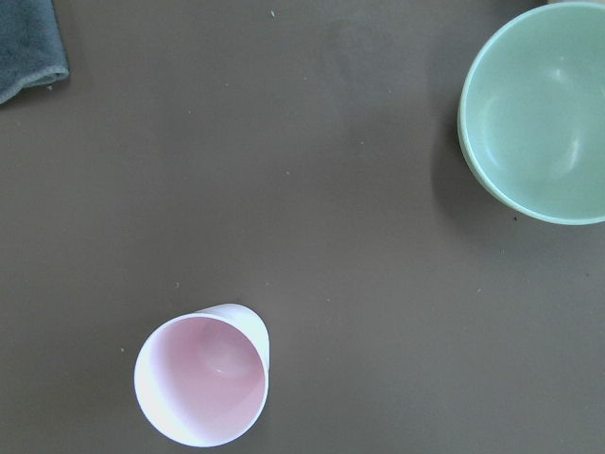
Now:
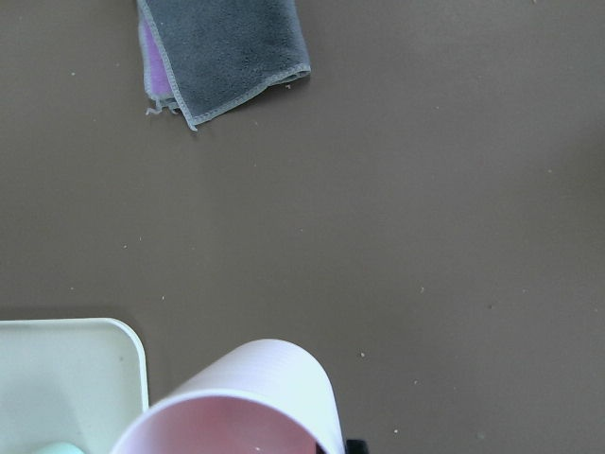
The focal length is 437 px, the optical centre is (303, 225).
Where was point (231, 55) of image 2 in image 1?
out of view
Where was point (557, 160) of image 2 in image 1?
[295, 163]
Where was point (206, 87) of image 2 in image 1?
out of view
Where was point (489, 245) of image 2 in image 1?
[237, 242]
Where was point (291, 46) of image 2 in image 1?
[43, 49]
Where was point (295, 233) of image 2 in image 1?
[58, 233]
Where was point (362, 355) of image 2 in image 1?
[122, 350]
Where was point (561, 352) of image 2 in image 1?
[301, 340]
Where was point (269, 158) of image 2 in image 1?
[32, 159]
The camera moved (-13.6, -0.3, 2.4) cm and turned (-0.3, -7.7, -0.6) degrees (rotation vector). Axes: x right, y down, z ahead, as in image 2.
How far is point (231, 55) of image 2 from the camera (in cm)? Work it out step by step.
In image 1: out of view, so can't triangulate
Estimated depth ≈ 33.1 cm
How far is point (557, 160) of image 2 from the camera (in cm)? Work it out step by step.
In image 1: (295, 163)
Lens distortion: small
With the camera's turn undone = (295, 163) rotated by (0.3, 7.7, 0.6) degrees = (355, 160)
Disparity in x = 355 - 557 = -202 px
Pixels from centre = 355 - 303 = 52 px
Depth = (focal length · move right - pixels from centre · move ahead) / disparity = (437 · (-13.6) - 52 · 2.4) / (-202) = (-5943.2 - 124.8) / (-202) = -6068 / (-202) = 30.0 cm
